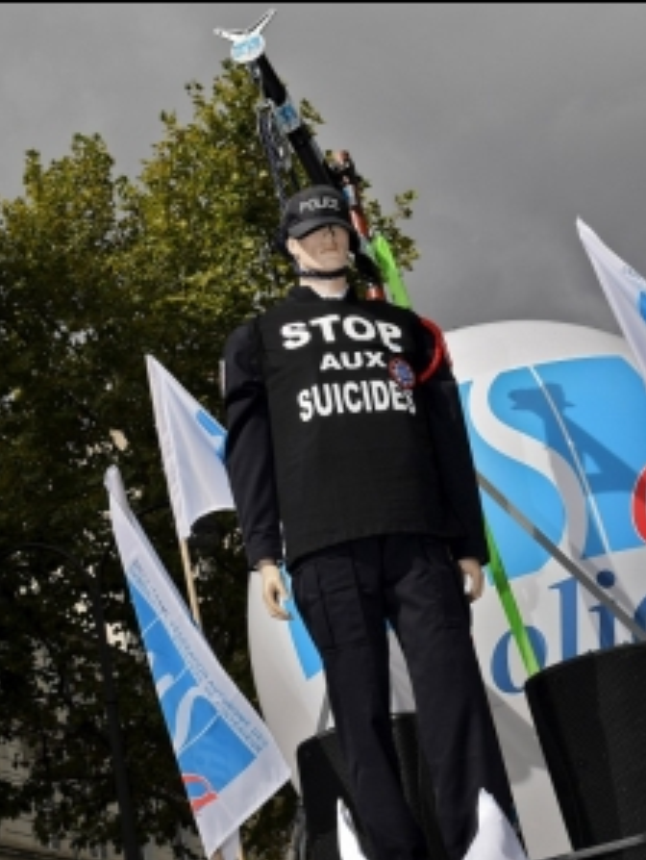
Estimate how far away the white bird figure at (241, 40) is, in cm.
628.5
